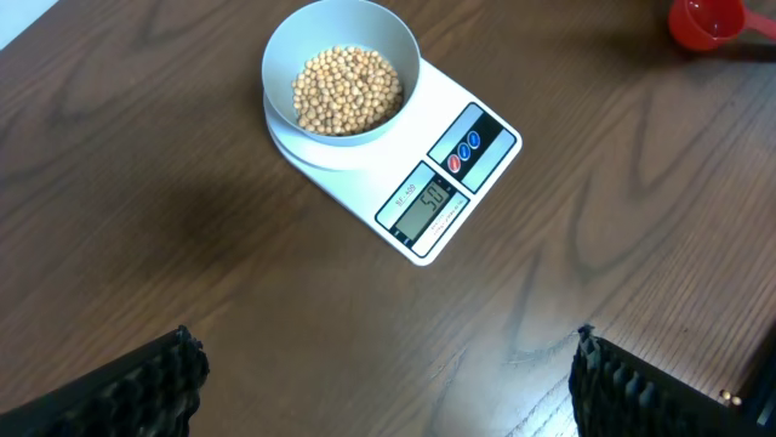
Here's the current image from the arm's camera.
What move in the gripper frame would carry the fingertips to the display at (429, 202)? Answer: right: 3.4 cm, down: 6.5 cm and forward: 24.2 cm
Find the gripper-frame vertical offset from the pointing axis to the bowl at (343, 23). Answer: up: 7.4 cm
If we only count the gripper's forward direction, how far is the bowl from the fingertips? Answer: 29.2 cm
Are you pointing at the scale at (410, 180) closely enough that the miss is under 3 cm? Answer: no
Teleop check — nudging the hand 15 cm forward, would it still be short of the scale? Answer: yes
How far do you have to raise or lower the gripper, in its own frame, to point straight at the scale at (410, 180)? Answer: down: 4.9 cm
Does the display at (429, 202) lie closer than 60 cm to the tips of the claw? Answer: yes
